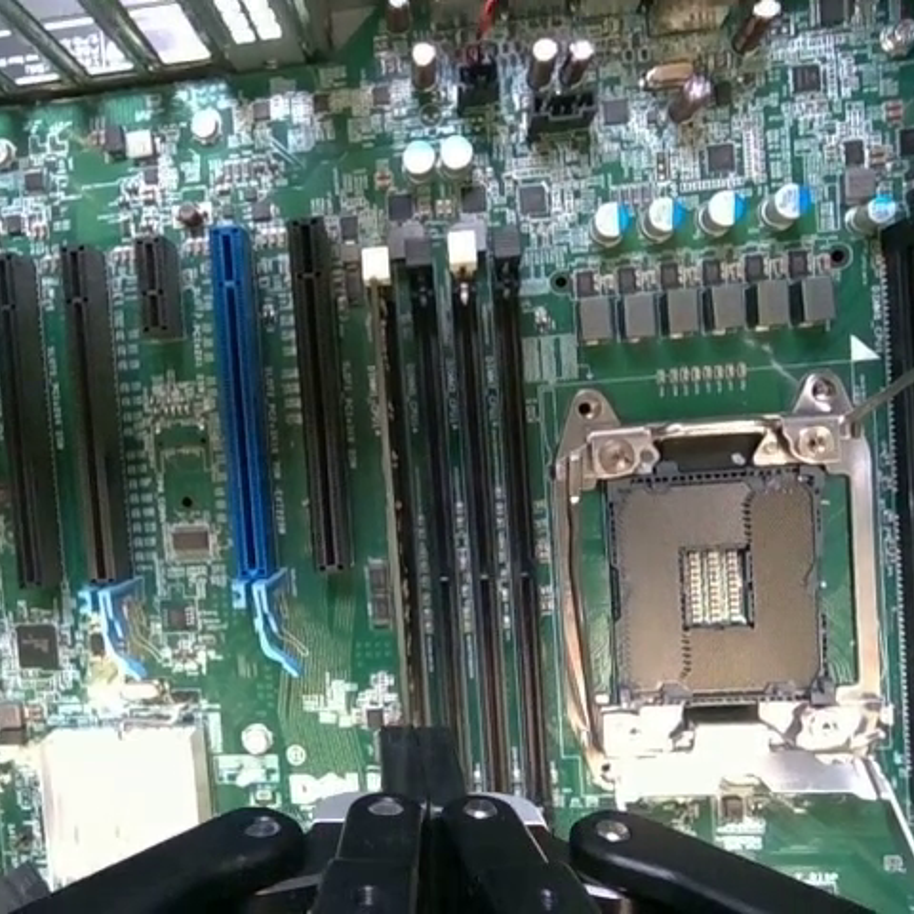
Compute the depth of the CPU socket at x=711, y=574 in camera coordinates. Around 19 cm.
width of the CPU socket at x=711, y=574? That'd be about 8 cm.
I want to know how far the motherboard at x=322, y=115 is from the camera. About 20 cm.
